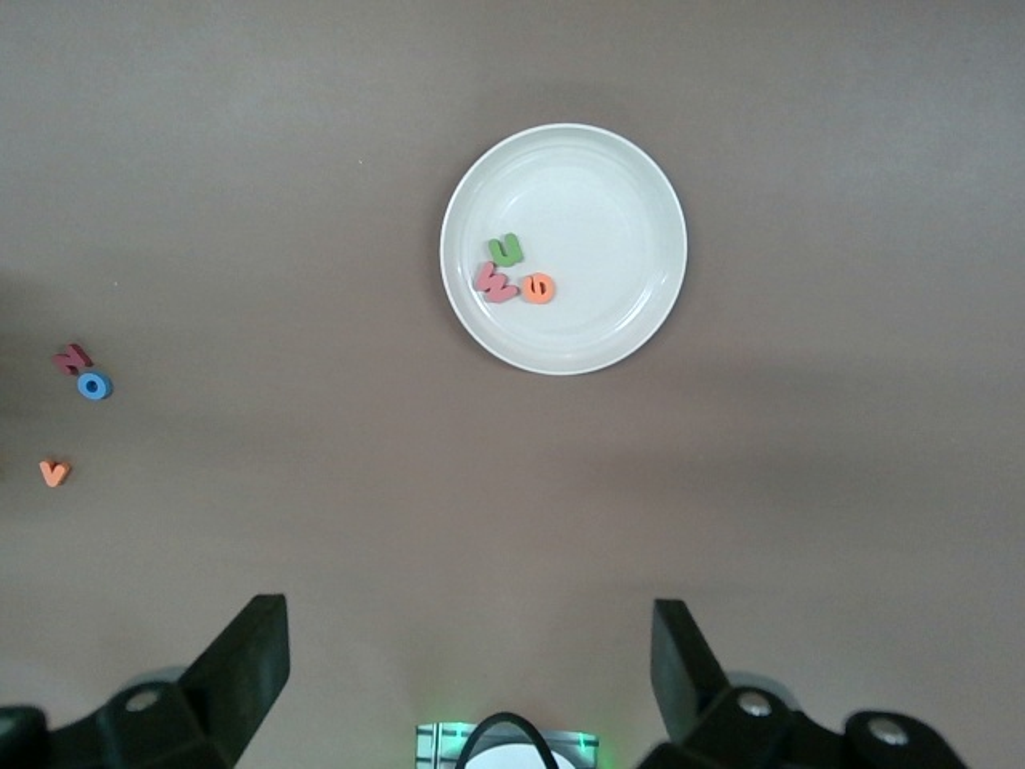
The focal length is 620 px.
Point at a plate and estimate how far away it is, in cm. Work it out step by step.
Pixel: (588, 204)
Edge pixels: (563, 124), (563, 374)
Size in the image = 374 - 124 = 250 px
True size: about 19.9 cm
Depth = focal length * true size / size in the image = 620 * 19.9 / 250 = 49.4 cm
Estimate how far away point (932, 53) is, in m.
0.47
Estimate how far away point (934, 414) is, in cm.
55.6
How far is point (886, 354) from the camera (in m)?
0.54
